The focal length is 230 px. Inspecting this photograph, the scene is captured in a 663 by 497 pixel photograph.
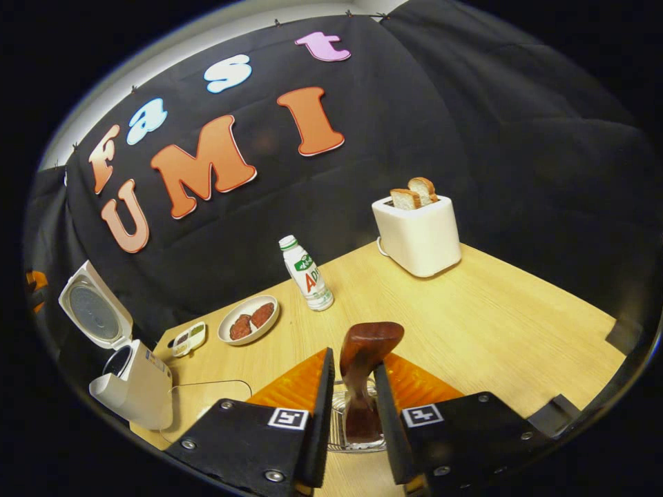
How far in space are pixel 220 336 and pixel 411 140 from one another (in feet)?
2.924

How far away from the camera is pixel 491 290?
29.3 cm

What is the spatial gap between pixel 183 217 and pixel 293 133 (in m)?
0.490

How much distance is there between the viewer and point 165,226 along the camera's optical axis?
647mm

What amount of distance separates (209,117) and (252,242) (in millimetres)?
531

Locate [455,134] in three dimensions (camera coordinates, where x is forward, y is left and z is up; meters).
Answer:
(0.619, -0.446, 0.487)

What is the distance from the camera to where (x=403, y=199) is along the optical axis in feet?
1.261

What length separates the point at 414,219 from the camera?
1.119 ft

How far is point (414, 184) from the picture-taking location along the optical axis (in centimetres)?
40.2

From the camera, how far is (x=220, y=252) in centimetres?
71.4

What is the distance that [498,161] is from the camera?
0.529 meters

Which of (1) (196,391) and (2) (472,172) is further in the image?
(2) (472,172)

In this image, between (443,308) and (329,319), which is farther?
(329,319)

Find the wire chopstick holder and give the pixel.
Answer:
[338,431]

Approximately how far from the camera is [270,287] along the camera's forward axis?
78.2 cm

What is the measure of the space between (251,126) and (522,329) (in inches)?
33.35

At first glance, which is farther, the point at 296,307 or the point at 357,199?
the point at 357,199

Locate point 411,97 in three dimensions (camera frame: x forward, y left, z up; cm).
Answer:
(56.8, -26.6, 60.9)
